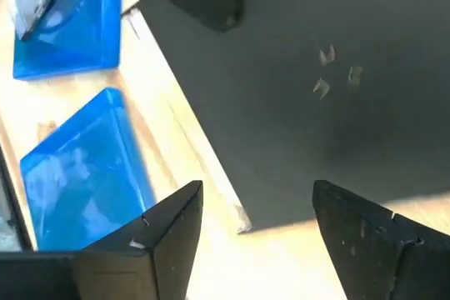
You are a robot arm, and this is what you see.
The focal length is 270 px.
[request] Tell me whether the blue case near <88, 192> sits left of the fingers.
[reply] yes
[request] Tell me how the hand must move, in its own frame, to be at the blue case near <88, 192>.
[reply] left 13.1 centimeters, down 5.1 centimeters, forward 9.4 centimeters
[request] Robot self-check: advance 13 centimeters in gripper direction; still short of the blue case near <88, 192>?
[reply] no
